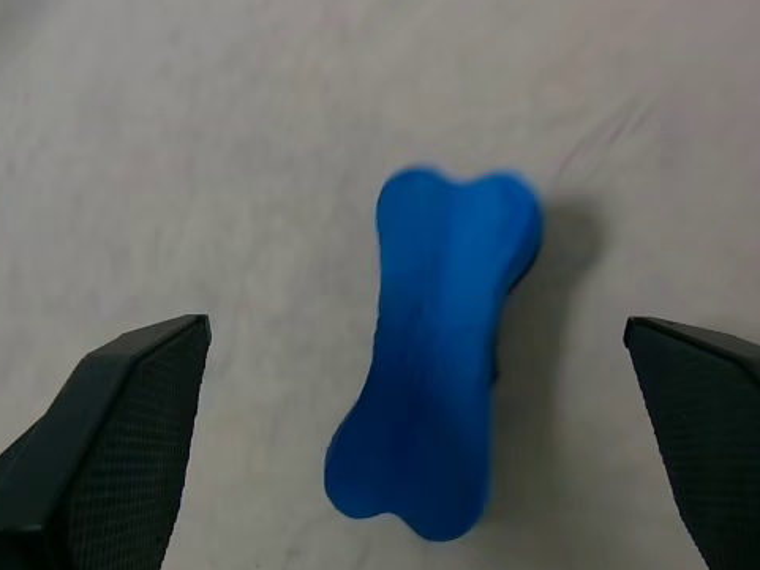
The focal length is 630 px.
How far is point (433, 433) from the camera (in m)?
0.12
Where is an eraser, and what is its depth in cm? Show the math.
Location: (438, 349)
Endpoints: (399, 516), (467, 181)
Size in pixels = sqrt((467 - 399)^2 + (516 - 181)^2) = 342 px
Physical size: about 7.1 cm
Depth = focal length * physical size / size in pixels = 630 * 7.1 / 342 = 13.1 cm
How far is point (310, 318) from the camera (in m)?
0.16
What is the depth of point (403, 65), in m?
0.17
